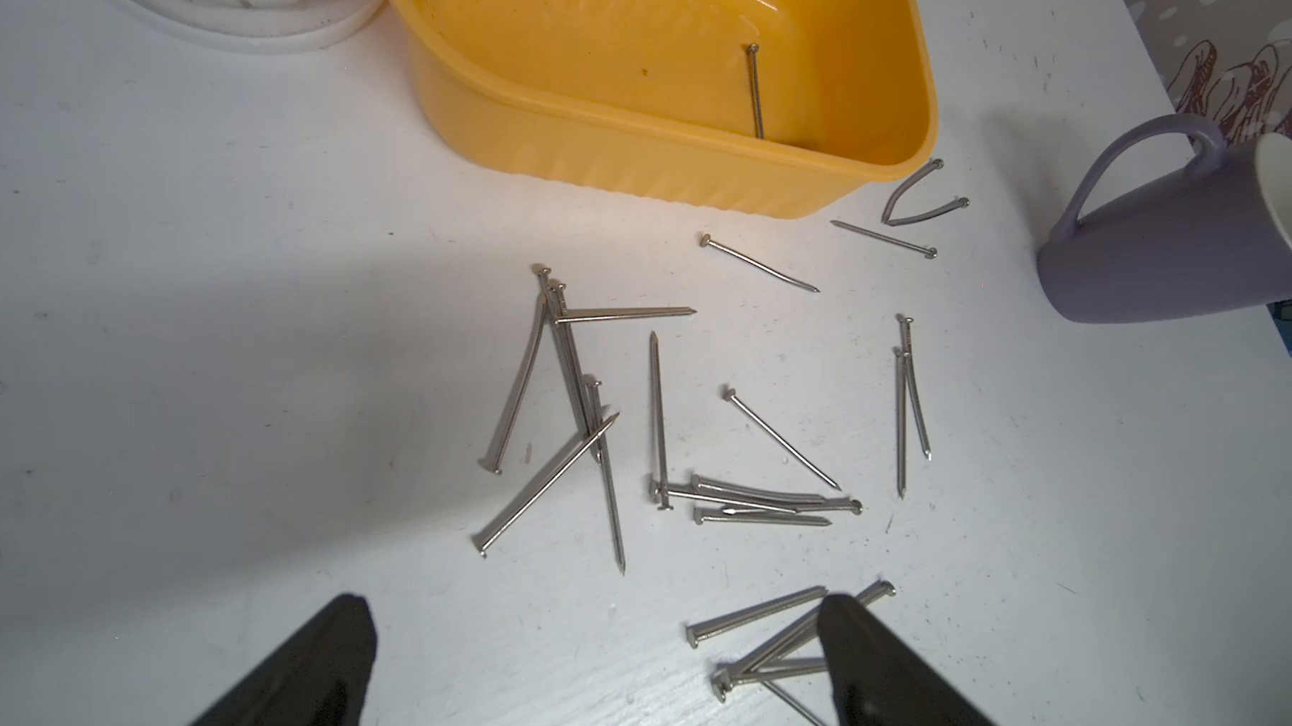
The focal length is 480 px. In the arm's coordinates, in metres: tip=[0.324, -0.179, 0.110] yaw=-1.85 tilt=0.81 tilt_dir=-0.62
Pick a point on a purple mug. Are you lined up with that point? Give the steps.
Purple mug: pixel (1167, 236)
Going straight down, the gripper lands at: (517, 555)
Gap right in the picture ≈ 0.340 m
Gap up in the picture ≈ 0.146 m
Picture right, in the arm's axes = (cos(yaw), sin(yaw)) = (cos(-1.85), sin(-1.85)) = (-0.276, -0.961)
Picture up, in the arm's axes = (-sin(yaw), cos(yaw)) = (0.961, -0.276)
Move = gap right × picture right + gap up × picture up = 0.340 × (-0.276, -0.961) + 0.146 × (0.961, -0.276) = (0.046, -0.367) m
New position = tip + move = (0.324, -0.179) + (0.046, -0.367) = (0.370, -0.546) m
Distance to move = √(0.046² + (-0.367)²) = 0.370 m
Lined up (within 0.02 m)? 0.370 ≥ 0.02, so no
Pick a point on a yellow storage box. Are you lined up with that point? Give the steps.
Yellow storage box: pixel (590, 154)
Going straight down, the gripper lands at: (517, 555)
Gap right in the picture ≈ 0.017 m
Gap up in the picture ≈ 0.146 m
Picture right, in the arm's axes = (cos(yaw), sin(yaw)) = (cos(-1.85), sin(-1.85)) = (-0.276, -0.961)
Picture up, in the arm's axes = (-sin(yaw), cos(yaw)) = (0.961, -0.276)
Move = gap right × picture right + gap up × picture up = 0.017 × (-0.276, -0.961) + 0.146 × (0.961, -0.276) = (0.136, -0.057) m
New position = tip + move = (0.324, -0.179) + (0.136, -0.057) = (0.460, -0.236) m
Distance to move = √(0.136² + (-0.057)²) = 0.147 m
Lined up (within 0.02 m)? 0.147 ≥ 0.02, so no
